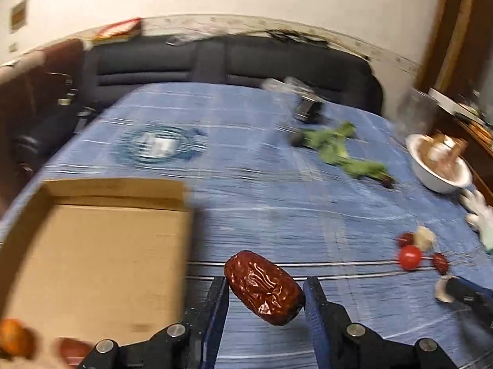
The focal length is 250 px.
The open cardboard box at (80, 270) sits 18 centimeters from the camera.
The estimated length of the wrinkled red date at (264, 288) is 4 centimeters.
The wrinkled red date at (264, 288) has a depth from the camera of 11 centimeters.
